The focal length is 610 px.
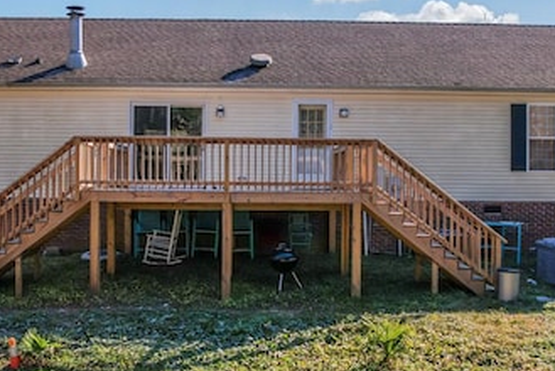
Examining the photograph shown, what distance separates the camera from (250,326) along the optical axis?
744cm

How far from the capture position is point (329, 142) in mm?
8852

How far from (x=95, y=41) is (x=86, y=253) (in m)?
5.08

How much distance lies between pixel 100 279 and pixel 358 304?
4081 millimetres

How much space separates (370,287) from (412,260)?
102 inches

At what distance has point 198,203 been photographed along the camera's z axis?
887cm

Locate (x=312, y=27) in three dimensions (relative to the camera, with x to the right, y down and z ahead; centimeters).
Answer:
(87, -394, 1544)

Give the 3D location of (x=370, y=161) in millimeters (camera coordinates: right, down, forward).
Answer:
(1341, -348, 8923)

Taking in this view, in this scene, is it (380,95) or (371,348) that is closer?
(371,348)

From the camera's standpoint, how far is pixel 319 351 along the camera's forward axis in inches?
263

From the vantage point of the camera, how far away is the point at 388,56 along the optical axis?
13.7 metres

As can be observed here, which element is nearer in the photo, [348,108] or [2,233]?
[2,233]

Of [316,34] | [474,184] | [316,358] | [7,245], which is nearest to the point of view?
[316,358]

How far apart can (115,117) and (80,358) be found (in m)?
6.68

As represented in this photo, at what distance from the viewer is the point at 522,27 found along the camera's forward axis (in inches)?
629

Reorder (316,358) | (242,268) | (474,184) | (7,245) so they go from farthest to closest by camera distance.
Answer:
(474,184), (242,268), (7,245), (316,358)

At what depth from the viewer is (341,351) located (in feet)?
21.9

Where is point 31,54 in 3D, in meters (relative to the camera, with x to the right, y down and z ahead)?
(-5.38, -2.84, 13.14)

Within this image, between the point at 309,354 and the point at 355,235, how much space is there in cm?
269

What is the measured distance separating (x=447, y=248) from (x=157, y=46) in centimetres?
814

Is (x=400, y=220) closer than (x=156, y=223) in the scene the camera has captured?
Yes

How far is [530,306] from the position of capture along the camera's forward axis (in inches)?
336

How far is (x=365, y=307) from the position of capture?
8.28m
